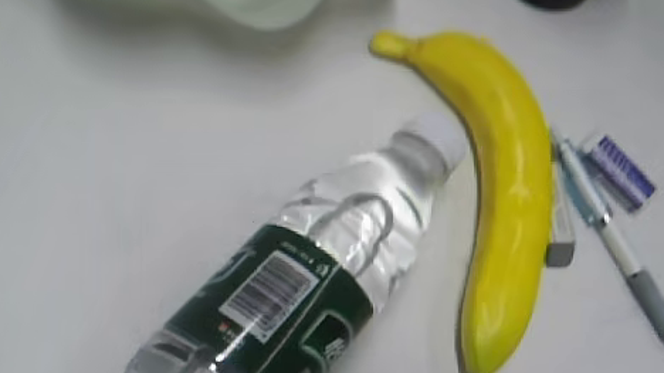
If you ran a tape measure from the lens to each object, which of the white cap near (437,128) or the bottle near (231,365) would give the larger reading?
The white cap.

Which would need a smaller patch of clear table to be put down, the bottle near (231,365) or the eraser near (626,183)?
The eraser.

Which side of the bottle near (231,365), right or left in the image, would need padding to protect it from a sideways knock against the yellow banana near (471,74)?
Right.

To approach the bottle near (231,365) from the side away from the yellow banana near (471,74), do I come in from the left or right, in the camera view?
Left.

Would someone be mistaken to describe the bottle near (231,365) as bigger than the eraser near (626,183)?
No.

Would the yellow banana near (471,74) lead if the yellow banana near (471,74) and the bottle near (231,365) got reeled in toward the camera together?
No.

